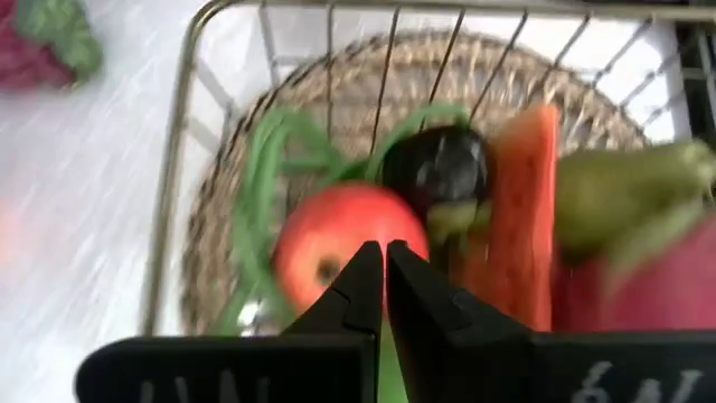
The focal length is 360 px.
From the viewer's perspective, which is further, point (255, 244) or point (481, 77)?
point (481, 77)

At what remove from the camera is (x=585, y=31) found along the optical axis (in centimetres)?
29.8

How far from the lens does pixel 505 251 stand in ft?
0.551

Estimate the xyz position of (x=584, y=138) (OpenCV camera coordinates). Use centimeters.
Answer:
(17.3, -4.6, 27.4)

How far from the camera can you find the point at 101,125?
0.252m

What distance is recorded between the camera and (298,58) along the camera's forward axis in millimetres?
275

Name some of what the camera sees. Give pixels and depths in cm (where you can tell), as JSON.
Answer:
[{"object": "pear", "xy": [627, 191], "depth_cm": 16.8}, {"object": "red apple", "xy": [344, 256]}]

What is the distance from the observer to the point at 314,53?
0.278 metres

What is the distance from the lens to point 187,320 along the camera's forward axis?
219 mm

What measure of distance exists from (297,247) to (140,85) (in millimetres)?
202

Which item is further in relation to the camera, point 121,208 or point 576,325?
point 121,208

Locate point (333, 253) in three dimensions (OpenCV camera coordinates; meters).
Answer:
(-0.009, 0.022, 0.148)

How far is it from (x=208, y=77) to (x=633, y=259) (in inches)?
10.86

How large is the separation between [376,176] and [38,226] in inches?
8.76

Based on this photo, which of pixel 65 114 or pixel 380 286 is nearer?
pixel 380 286

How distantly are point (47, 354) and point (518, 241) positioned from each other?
0.270 m

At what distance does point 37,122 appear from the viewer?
0.250m

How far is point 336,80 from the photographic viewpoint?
0.882ft
